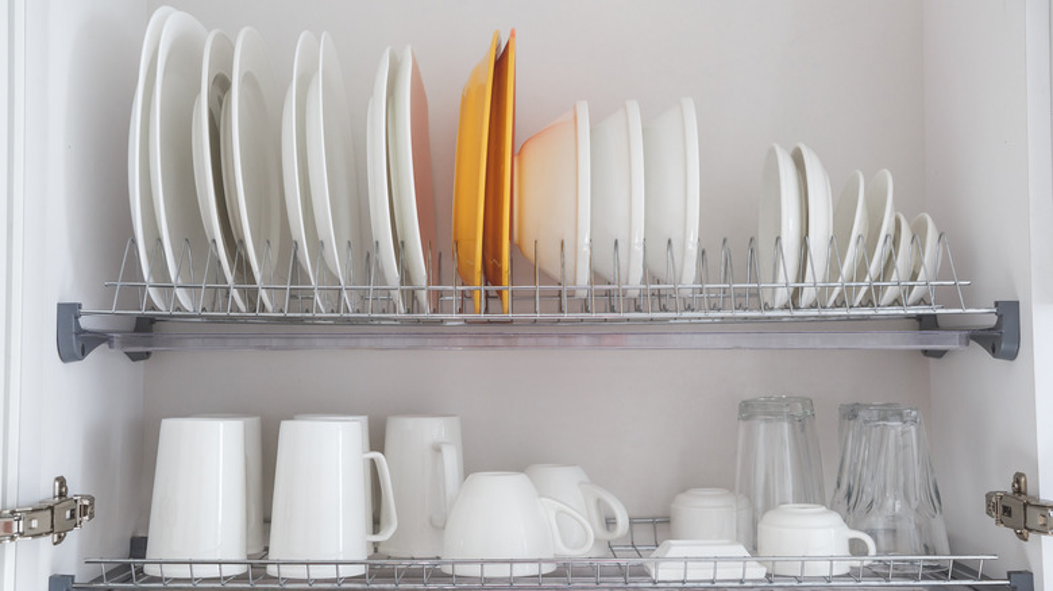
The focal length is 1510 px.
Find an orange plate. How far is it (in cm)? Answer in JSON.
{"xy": [500, 172], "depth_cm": 124.9}
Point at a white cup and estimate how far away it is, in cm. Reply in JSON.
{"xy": [199, 498], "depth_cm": 119.8}
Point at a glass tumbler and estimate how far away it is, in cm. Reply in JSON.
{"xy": [776, 459], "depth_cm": 130.2}
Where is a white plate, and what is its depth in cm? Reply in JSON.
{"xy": [177, 155], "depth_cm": 128.4}
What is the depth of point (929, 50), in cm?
140.4
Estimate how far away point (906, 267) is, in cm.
126.4
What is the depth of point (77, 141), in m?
1.244
